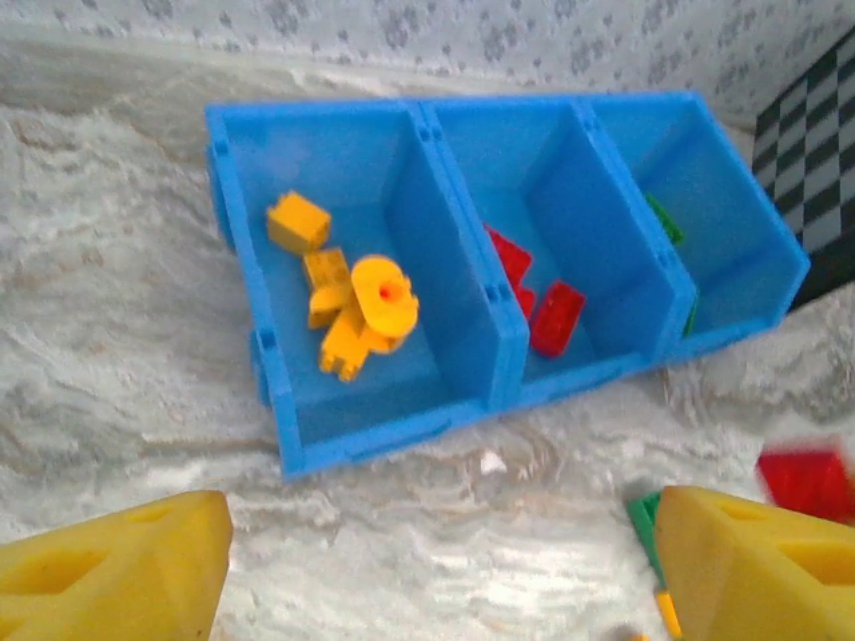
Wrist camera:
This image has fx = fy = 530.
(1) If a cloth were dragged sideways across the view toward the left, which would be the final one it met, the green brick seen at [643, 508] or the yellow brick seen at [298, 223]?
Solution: the yellow brick
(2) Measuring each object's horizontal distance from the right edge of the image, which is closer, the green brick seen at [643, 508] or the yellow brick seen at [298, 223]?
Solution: the green brick
